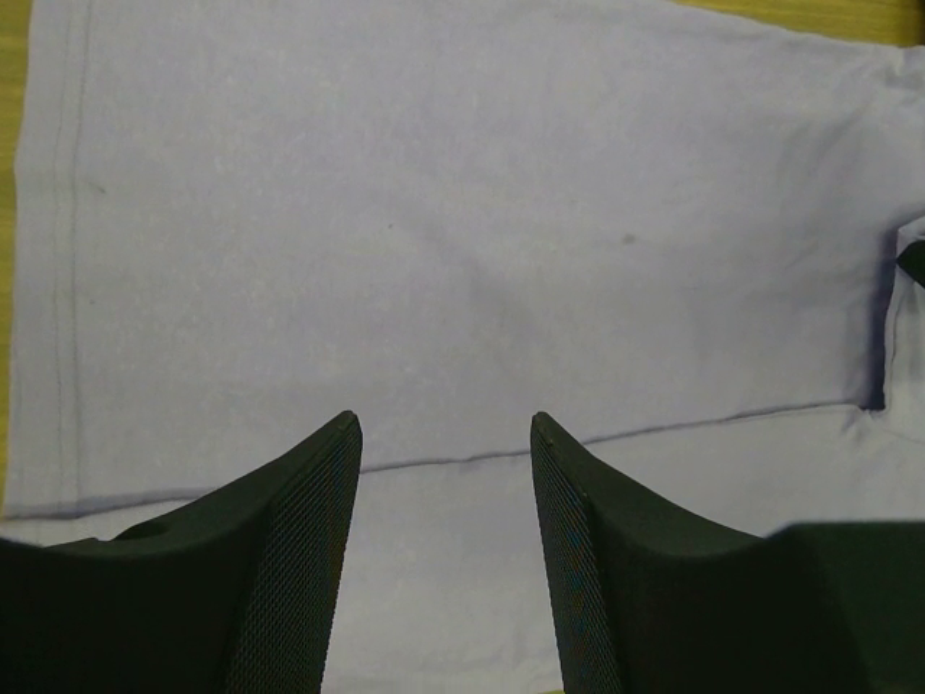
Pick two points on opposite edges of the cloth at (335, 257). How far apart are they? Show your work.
Real span ~ 42.0 cm
Edges: (16, 257), (893, 257)
Span in pixels = 893 - 16 = 877 px
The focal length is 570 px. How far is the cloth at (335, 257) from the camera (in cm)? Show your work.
Depth = focal length * real span / span in pixels = 570 * 42.0 / 877 = 27.3 cm
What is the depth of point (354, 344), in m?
0.25
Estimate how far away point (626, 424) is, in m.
0.28
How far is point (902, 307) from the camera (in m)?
0.31
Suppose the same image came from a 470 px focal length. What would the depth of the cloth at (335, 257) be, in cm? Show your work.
Depth = focal length * real span / span in pixels = 470 * 42.0 / 877 = 22.5 cm
